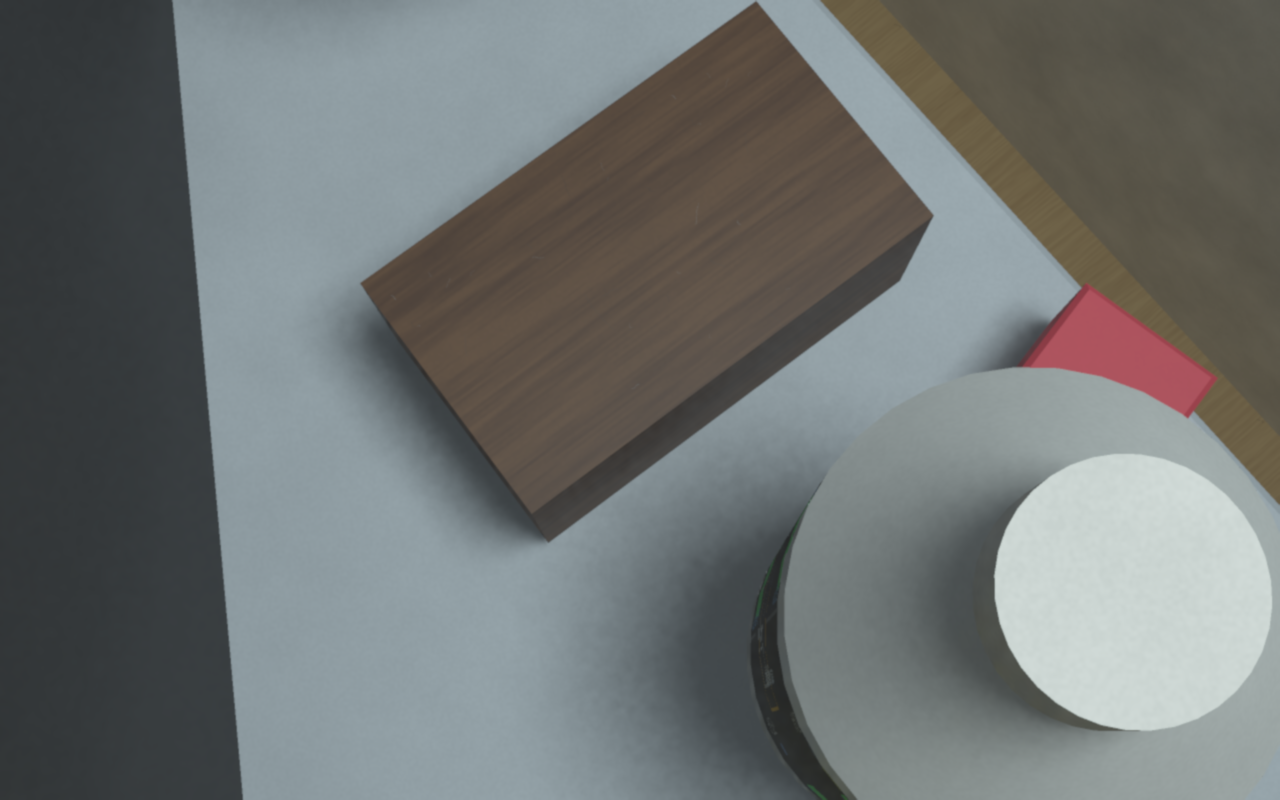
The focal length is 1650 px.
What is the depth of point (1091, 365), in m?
0.300
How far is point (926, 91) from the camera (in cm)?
117.7
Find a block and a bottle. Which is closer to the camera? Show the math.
Block: pixel (651, 269), depth ≈ 29.1 cm
Bottle: pixel (1024, 605), depth ≈ 17.9 cm
Depths: 17.9 < 29.1
Closer: bottle
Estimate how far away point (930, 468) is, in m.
0.213
